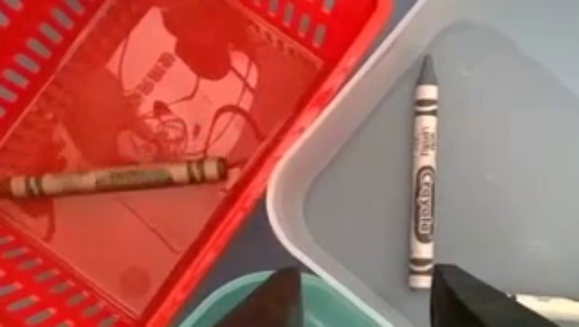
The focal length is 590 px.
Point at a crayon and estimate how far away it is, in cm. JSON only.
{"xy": [422, 239], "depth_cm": 21.7}
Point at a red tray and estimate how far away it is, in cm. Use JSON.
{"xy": [150, 26], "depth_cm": 22.8}
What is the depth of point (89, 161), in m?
0.224
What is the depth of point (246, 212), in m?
0.169
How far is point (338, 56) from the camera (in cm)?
21.2
